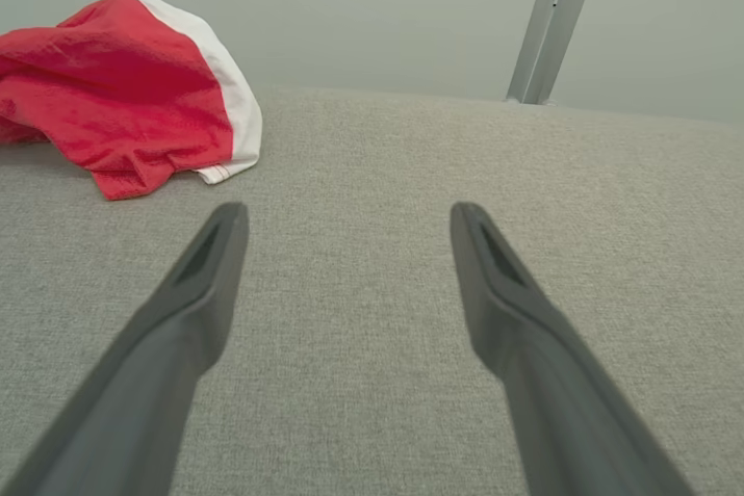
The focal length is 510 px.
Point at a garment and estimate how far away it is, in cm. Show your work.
Pixel: (118, 83)
Edge pixels: (55, 26), (116, 197)
Span in the image = √((116 − 55)² + (197 − 26)²) = 182 px
Actual span ≈ 11.5 cm
Depth = focal length × actual span / span in the image = 510 × 11.5 / 182 = 32.2 cm
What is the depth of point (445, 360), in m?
0.242
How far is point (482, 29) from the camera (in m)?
0.787
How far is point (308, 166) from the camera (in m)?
0.362
